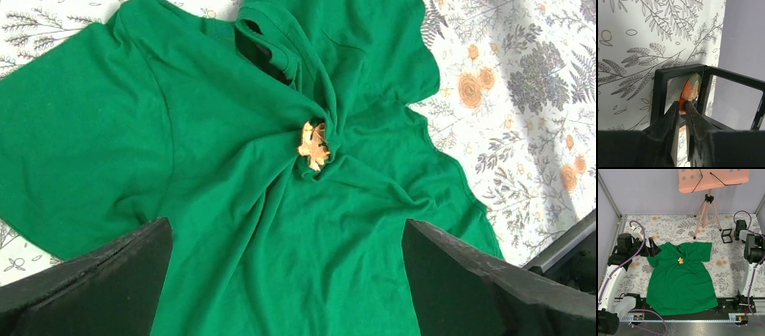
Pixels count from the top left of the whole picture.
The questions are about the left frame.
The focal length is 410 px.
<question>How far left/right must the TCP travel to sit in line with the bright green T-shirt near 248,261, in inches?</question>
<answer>For the bright green T-shirt near 248,261: 1.4 in left.</answer>
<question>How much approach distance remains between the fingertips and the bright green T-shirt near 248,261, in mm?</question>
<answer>90 mm forward.</answer>
